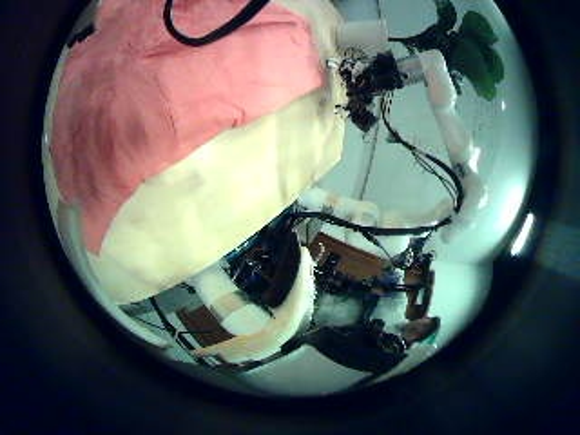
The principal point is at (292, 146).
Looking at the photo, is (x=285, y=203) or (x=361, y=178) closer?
(x=285, y=203)

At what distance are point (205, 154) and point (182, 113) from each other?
0.084 m

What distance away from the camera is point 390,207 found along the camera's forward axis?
1.114 metres

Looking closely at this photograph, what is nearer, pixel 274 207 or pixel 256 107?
pixel 256 107

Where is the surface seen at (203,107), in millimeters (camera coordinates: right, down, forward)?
(-106, -47, 143)

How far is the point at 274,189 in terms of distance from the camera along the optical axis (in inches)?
13.73

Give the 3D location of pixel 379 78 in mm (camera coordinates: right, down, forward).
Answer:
(207, -161, 269)

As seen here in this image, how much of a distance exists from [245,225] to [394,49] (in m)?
1.348

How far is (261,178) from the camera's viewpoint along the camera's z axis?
11.93 inches

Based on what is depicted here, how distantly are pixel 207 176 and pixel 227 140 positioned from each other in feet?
0.226

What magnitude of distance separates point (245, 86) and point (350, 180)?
135.3 cm

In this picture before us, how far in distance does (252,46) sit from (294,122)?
20.9 centimetres

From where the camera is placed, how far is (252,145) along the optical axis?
0.868 feet

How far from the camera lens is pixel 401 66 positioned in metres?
0.246

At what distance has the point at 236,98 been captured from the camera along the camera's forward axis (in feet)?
0.596

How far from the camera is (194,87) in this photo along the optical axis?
5.21 inches

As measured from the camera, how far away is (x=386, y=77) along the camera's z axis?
26.1cm

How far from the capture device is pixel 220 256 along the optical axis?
0.236m

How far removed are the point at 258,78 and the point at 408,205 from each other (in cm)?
157.7

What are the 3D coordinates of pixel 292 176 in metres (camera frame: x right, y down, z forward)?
(0.002, 0.089, 0.406)

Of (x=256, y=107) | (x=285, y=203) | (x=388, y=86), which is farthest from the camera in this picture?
(x=285, y=203)

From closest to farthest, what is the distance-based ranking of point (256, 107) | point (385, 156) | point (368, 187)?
point (256, 107) < point (385, 156) < point (368, 187)
